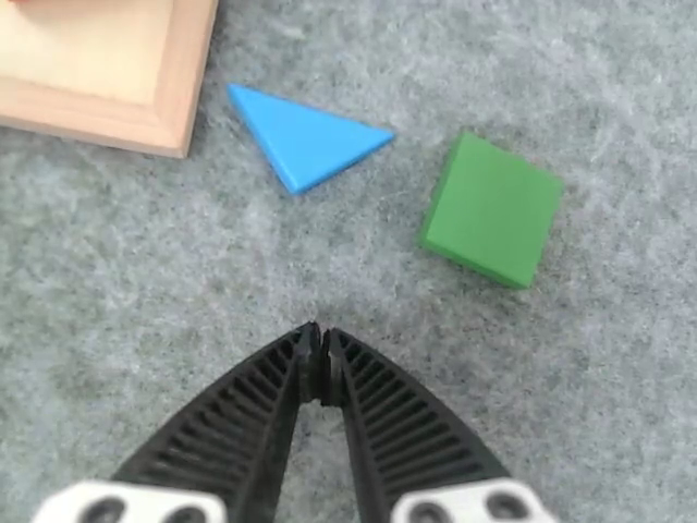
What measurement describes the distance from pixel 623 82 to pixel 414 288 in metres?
0.10

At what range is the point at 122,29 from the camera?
0.14m

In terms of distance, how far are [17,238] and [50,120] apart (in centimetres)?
3.1

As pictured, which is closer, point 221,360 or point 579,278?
point 221,360

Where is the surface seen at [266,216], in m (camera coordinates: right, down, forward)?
(-0.026, -0.013, 0.139)

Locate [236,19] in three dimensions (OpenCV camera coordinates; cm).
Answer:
(-3.5, -7.1, 14.4)

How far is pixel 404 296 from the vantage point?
14.5 centimetres

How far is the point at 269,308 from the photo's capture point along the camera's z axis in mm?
137

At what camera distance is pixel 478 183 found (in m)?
0.14

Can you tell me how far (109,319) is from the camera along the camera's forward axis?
12.8 centimetres

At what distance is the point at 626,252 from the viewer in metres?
0.16

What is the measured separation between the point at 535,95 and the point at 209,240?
11.3 cm

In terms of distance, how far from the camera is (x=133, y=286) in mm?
130

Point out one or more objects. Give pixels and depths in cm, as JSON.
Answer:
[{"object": "green square", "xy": [492, 206], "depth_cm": 14.3}, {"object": "blue triangle", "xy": [304, 141], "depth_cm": 13.6}, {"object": "tray", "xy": [164, 110], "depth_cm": 12.9}]

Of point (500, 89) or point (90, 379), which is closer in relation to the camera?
point (90, 379)

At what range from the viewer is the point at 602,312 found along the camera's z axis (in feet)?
0.52

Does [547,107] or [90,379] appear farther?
[547,107]

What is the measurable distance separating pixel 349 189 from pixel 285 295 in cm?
3.6
